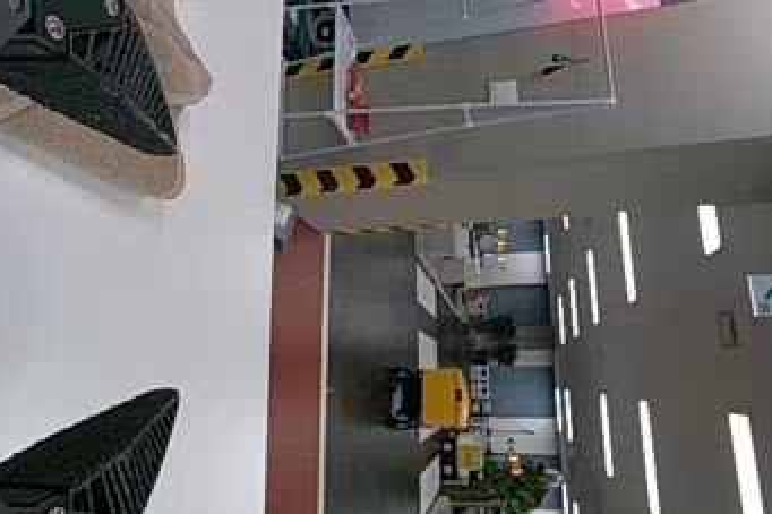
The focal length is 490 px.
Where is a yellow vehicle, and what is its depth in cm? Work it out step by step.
Position in the image: (431, 390)
Endpoints: (392, 398), (469, 398)
Apparent size = 469 − 392 = 77 px
True size ≈ 75.4 cm
Depth = focal length × true size / apparent size = 490 × 75.4 / 77 = 479.8 cm
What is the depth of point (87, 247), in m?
0.360
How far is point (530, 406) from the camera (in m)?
12.512
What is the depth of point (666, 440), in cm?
505.4
